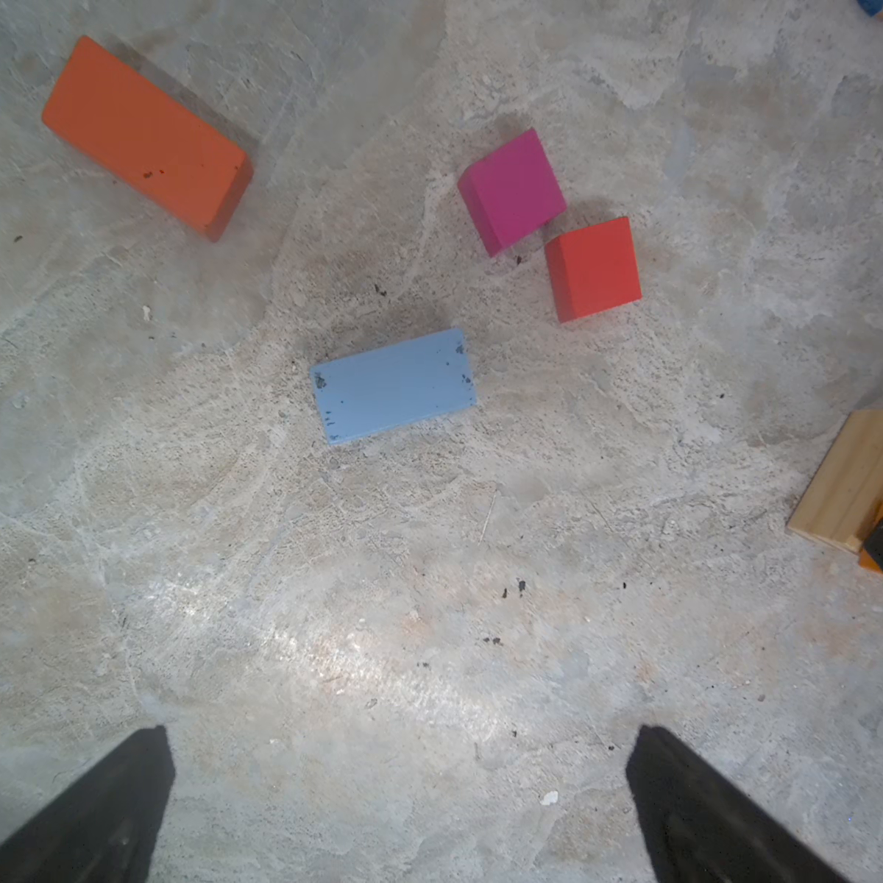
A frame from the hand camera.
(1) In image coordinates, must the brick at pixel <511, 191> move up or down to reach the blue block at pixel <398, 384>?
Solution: Down.
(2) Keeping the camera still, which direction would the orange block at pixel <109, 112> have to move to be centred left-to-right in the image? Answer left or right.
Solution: Right.
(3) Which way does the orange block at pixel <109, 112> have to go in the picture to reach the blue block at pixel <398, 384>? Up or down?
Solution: Down.
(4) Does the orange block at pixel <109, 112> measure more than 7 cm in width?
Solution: Nope.
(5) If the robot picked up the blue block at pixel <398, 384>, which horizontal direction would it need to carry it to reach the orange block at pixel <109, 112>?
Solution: Left.
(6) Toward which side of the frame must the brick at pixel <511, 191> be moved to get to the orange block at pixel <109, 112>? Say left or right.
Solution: Left.
